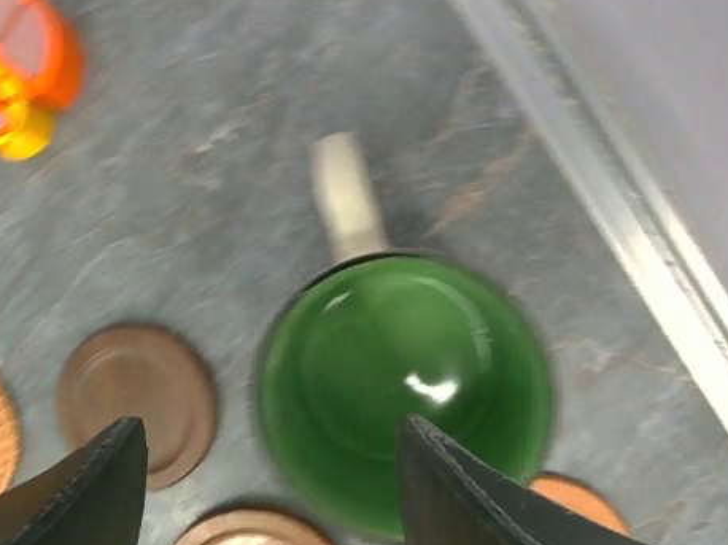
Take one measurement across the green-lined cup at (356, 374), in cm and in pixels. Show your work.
Physical size ≈ 9.0 cm
Endpoints: (272, 456), (465, 270)
Size in pixels = sqrt((465 - 272)^2 + (456 - 270)^2) = 268 px
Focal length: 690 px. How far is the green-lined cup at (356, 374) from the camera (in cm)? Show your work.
Depth = focal length * physical size / size in pixels = 690 * 9.0 / 268 = 23.2 cm
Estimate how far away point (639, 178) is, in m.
0.323
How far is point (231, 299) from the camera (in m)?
0.356
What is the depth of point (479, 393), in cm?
23.5
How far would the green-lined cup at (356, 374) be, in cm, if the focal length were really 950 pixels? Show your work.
Depth = focal length * physical size / size in pixels = 950 * 9.0 / 268 = 31.9 cm
